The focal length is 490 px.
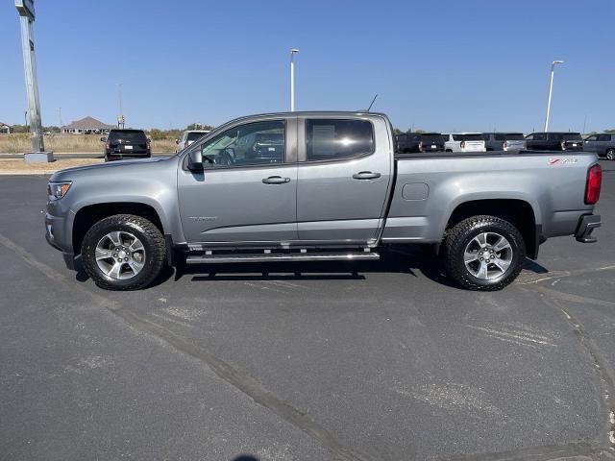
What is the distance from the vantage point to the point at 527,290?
5.39m

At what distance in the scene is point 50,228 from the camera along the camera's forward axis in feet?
17.3

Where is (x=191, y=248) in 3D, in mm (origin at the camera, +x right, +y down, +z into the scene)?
(-1243, 191, 5230)

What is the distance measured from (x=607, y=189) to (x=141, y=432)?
15667mm

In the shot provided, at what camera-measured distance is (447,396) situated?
323cm

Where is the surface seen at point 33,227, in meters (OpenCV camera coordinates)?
(-5.03, -0.06, 8.94)

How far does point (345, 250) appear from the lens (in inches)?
211

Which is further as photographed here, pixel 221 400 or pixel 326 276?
pixel 326 276

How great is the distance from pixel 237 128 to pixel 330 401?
3.16m

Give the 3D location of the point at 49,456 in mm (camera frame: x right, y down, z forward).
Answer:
(-1392, 1221, 2629)

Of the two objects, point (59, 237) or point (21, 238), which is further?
point (21, 238)

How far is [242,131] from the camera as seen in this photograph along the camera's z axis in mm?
5258

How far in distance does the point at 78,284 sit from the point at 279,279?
90.3 inches

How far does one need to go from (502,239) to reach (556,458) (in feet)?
9.70

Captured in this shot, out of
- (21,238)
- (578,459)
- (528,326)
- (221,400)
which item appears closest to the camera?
(578,459)

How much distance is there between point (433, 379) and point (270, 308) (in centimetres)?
185

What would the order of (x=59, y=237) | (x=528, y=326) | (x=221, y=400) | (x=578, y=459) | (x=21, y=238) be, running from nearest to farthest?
(x=578, y=459)
(x=221, y=400)
(x=528, y=326)
(x=59, y=237)
(x=21, y=238)

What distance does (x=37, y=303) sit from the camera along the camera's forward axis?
4.97 meters

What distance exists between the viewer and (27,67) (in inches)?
906

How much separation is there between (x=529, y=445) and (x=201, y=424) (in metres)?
1.89

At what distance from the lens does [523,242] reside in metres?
5.24

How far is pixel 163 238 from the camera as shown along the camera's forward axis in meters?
5.25

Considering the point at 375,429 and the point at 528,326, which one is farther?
the point at 528,326
